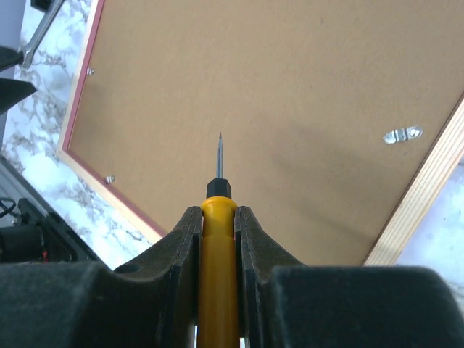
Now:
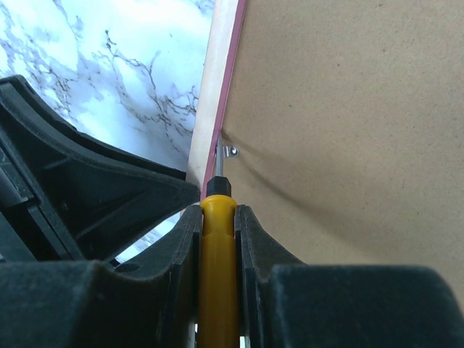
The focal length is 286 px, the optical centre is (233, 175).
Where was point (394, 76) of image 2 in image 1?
[187, 75]
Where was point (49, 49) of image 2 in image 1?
[56, 94]
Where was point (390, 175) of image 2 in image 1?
[192, 121]
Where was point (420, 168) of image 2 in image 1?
[201, 114]
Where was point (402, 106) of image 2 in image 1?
[191, 87]
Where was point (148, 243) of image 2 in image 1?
[94, 209]
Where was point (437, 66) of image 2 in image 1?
[200, 68]
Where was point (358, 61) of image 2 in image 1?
[175, 71]
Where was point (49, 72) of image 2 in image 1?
[54, 107]
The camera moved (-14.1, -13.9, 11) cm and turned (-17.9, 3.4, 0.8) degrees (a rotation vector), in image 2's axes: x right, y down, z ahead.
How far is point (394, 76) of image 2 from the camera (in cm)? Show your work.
In image 1: (187, 75)
Lens distortion: small
Without the rotation = (187, 75) rotated by (17.9, -3.4, -0.8) degrees = (157, -43)
Shift in x = 157 - 394 = -237 px
Pixels from centre = 157 - 233 = -76 px
Depth = (focal length * move right - pixels from centre * move ahead) / shift = (286 * (-14.1) - (-76) * 11) / (-237) = (-4032.6 - (-836)) / (-237) = -3196.6 / (-237) = 13.5 cm
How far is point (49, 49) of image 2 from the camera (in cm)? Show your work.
In image 1: (56, 94)
Lens distortion: small
Without the rotation = (56, 94) rotated by (17.9, -3.4, -0.8) degrees = (-2, -19)
Shift in y = -19 - 49 = -68 px
Pixels from centre = -19 - 175 = -194 px
Depth = (focal length * move down - pixels from centre * move ahead) / shift = (286 * (-13.9) - (-194) * 11) / (-68) = (-3975.4 - (-2134)) / (-68) = -1841.4 / (-68) = 27.1 cm
